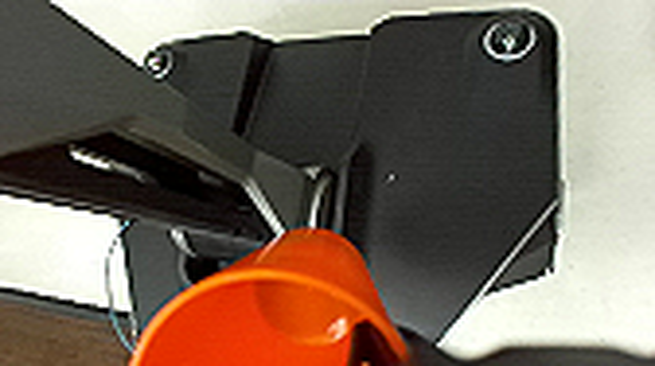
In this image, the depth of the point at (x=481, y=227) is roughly 0.380 m.
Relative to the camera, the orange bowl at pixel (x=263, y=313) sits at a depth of 0.173 m.
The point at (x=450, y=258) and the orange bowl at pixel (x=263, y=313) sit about 0.264 m from each other.
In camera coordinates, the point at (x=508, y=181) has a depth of 0.386 m.
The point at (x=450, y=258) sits 0.380 m from the camera.
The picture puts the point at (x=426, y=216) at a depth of 0.399 m.
